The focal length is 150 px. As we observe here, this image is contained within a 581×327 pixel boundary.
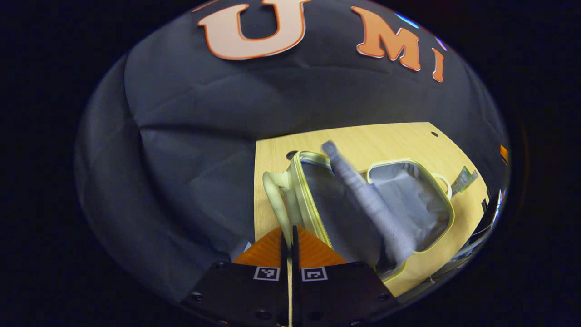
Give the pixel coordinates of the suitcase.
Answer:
[408, 200]

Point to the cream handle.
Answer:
(274, 195)

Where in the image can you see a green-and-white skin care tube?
[463,179]

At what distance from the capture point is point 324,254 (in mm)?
79

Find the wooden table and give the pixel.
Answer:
[386,141]

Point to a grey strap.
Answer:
(363,195)
